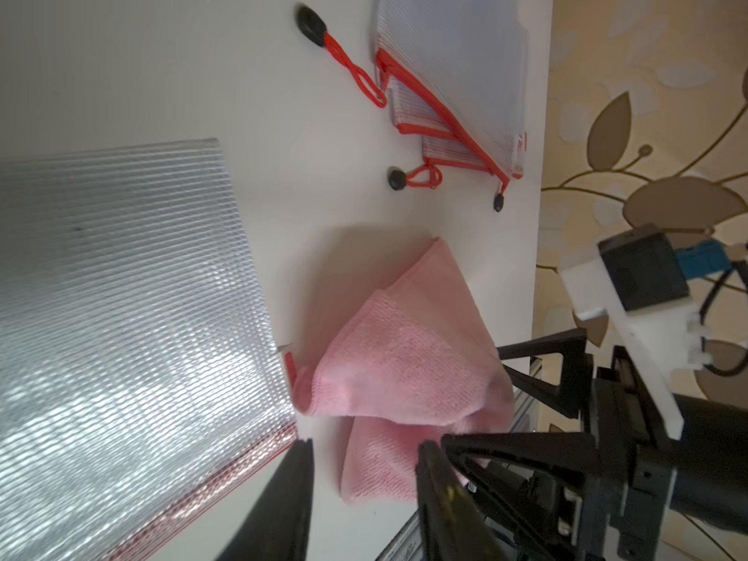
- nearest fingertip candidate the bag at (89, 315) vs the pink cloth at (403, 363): the pink cloth
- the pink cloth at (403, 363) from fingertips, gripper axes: right by 0.023 m, down by 0.043 m, forward by 0.088 m
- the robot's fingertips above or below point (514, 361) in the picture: below
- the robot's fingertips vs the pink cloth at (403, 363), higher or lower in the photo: lower
